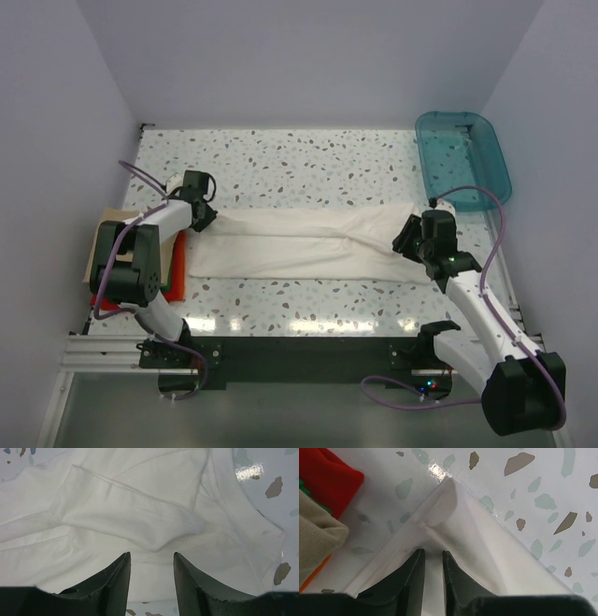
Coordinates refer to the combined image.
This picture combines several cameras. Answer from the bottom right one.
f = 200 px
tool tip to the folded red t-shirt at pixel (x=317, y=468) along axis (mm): 9
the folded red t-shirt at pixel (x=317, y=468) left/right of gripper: left
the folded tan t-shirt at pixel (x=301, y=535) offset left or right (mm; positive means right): -41
